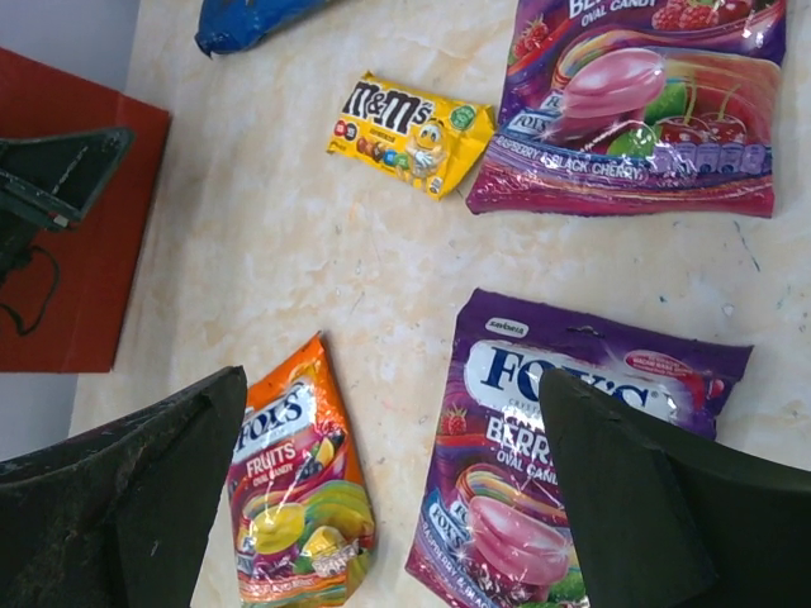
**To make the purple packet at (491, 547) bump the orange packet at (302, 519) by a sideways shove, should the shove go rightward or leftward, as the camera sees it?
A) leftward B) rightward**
A) leftward

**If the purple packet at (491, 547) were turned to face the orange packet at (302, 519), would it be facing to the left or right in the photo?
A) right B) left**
B) left

